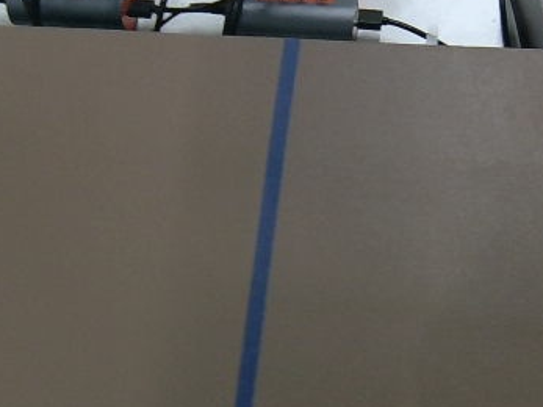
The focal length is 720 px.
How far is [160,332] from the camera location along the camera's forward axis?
0.408 meters

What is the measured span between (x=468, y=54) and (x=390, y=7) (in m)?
0.145

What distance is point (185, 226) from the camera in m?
0.422

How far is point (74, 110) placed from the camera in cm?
45.5

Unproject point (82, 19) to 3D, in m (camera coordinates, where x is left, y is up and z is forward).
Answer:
(0.142, 0.138, 0.560)

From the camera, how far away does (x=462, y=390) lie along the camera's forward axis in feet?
1.219

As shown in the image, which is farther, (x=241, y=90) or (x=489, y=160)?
(x=241, y=90)

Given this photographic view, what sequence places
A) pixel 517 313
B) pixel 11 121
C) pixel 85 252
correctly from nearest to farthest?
pixel 517 313, pixel 85 252, pixel 11 121

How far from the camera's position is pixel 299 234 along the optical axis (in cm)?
40.9

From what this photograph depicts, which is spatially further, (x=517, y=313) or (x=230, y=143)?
(x=230, y=143)

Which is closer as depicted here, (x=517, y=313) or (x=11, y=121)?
(x=517, y=313)

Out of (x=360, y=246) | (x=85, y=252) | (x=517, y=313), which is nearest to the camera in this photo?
(x=517, y=313)

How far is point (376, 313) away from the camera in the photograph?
0.390 m

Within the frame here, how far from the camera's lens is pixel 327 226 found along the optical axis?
1.338 ft

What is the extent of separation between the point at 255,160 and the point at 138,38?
112mm

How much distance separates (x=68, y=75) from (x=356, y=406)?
266mm

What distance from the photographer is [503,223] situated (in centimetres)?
39.1

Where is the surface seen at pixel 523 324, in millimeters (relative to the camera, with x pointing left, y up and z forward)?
(-134, -64, 375)

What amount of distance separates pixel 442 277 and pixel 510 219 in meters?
0.050

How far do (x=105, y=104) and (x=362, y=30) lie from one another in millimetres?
204

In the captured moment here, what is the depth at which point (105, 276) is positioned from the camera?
422mm

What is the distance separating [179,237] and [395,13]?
254mm

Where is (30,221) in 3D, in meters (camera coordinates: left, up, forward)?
(0.142, -0.011, 0.439)
